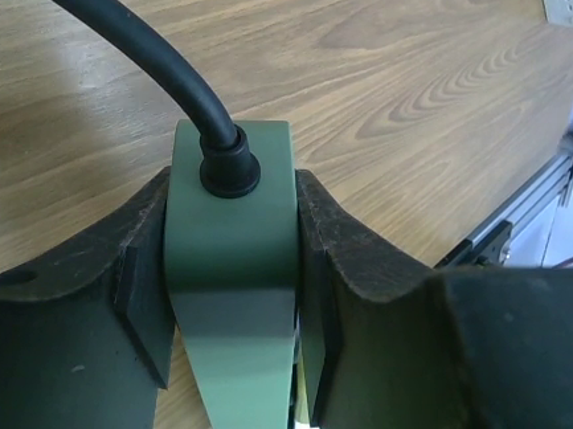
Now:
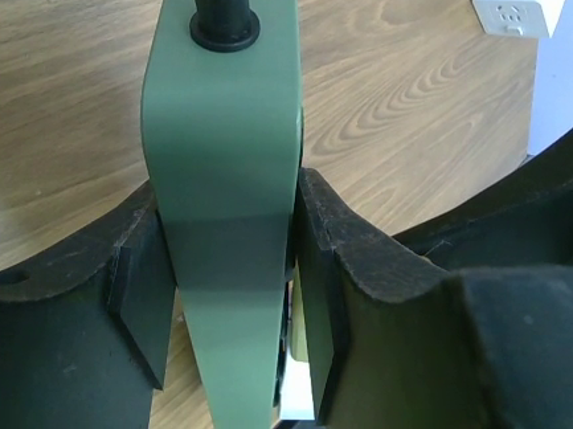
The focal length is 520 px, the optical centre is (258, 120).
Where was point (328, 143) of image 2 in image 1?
[403, 111]
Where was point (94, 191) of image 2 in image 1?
hidden
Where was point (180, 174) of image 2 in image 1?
moved
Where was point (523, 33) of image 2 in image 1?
out of view
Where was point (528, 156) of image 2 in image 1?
[562, 149]
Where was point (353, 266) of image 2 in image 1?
on the gripper
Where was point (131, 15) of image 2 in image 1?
out of view
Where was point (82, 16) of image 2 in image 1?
out of view
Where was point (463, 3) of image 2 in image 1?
out of view
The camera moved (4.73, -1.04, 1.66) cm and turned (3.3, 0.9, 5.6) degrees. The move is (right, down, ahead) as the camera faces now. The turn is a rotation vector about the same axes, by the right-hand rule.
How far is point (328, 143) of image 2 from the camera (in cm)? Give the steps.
In image 1: (403, 111)
Lens distortion: small
Corrected for the turn = (403, 111) rotated by (-3.3, -0.9, -5.6) degrees = (394, 127)
Disparity in x = 394 - 328 = 66 px
Pixels from centre = 394 - 258 = 136 px
Depth = (focal length * move right - pixels from centre * move ahead) / disparity = (520 * 4.73 - 136 * 1.66) / 66 = (2459.6 - 225.76) / 66 = 2233.84 / 66 = 33.8 cm
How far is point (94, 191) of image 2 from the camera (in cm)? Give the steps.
In image 1: hidden, so can't triangulate
Depth by eye ≈ 21.4 cm
